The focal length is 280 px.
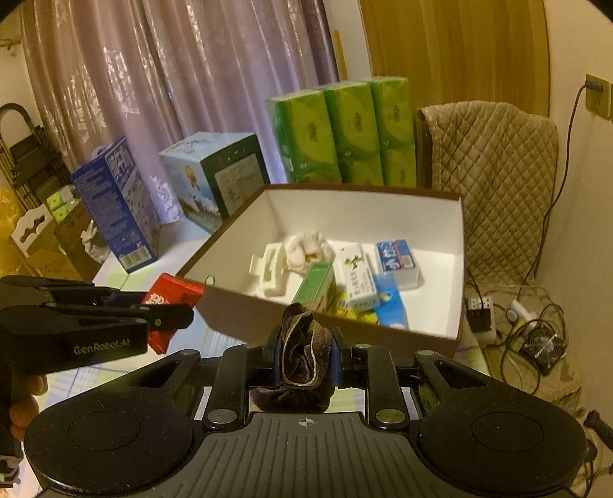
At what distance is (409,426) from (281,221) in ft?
1.803

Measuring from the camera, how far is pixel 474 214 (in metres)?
0.653

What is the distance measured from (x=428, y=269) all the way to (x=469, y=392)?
42.9 centimetres

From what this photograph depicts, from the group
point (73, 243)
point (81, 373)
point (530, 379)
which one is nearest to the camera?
point (81, 373)

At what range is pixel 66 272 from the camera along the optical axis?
3.419 ft

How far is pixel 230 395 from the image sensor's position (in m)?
0.065

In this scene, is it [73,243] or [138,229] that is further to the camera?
[73,243]

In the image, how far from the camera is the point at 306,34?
3.480 feet

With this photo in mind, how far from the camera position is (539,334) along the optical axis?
58.3 cm

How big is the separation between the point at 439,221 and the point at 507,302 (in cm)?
53.9

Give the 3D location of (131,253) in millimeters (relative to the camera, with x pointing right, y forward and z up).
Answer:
(-429, 610, 30)

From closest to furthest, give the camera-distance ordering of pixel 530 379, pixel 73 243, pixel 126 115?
pixel 530 379
pixel 73 243
pixel 126 115

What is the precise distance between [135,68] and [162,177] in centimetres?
73.0

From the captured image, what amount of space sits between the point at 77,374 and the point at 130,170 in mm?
523

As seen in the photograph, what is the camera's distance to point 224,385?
0.228 ft

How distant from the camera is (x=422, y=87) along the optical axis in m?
0.517

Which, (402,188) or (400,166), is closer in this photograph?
(402,188)

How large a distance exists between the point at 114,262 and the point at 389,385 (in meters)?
0.856

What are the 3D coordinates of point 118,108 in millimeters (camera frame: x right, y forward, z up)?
(-1122, 1255, 937)

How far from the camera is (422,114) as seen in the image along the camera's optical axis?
0.537m

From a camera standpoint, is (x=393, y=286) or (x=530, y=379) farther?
(x=530, y=379)

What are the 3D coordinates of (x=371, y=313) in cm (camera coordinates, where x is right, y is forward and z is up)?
(9.4, 40.4, -7.0)

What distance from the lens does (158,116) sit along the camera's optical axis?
1.303 metres
